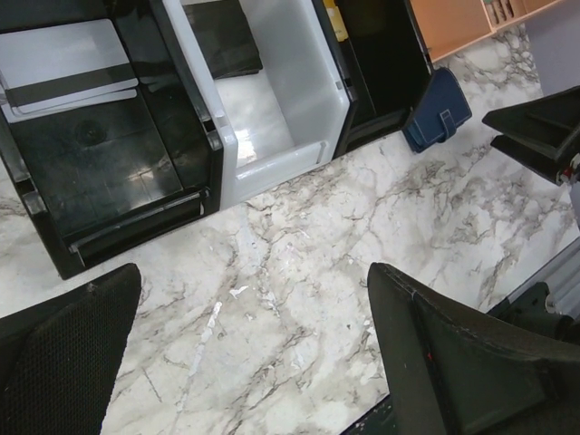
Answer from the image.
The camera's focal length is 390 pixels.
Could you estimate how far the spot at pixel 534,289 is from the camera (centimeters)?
~58.6 cm.

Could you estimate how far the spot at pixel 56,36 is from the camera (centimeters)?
~27.4 cm.

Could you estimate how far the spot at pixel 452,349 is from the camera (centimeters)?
~8.4 cm.

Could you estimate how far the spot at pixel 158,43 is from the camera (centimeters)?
~25.3 cm.

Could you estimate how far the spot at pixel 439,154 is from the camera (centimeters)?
~50.2 cm.

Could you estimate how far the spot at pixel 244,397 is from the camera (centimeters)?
~33.4 cm.

